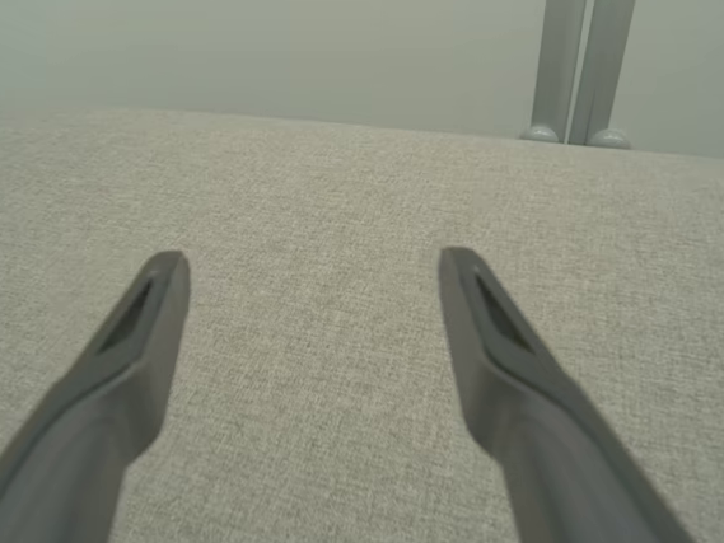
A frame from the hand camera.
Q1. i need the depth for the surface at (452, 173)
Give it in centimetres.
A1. 33.3 centimetres

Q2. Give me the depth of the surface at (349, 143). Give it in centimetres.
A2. 37.8 centimetres

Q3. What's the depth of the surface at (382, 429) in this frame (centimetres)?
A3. 20.0 centimetres

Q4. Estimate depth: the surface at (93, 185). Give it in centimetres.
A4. 32.8 centimetres

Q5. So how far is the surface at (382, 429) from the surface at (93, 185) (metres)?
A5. 0.221 metres

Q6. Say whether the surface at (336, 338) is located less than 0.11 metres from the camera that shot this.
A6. nope

